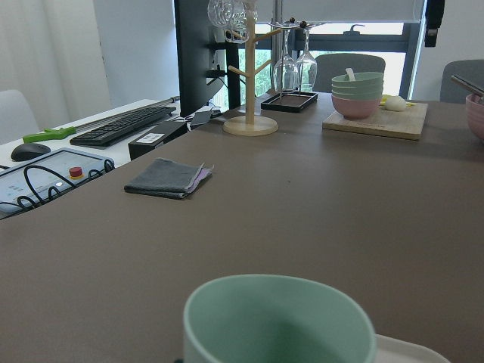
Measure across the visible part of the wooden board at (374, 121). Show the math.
Actual span ≈ 25.4 cm
Endpoints: (324, 121), (423, 121)
Span in the image = 423 − 324 = 99 px
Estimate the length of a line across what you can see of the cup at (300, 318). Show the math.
Actual span ≈ 7.6 cm
Endpoints: (184, 318), (368, 318)
Span in the image = 368 − 184 = 184 px
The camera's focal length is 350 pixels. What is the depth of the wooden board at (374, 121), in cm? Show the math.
Distance = focal length × actual span ÷ span in the image = 350 × 25.4 ÷ 99 = 89.8 cm
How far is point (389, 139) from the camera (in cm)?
82.4
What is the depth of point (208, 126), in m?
0.95
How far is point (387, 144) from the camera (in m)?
0.80
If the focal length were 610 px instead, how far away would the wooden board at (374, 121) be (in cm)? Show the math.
Distance = focal length × actual span ÷ span in the image = 610 × 25.4 ÷ 99 = 156.5 cm
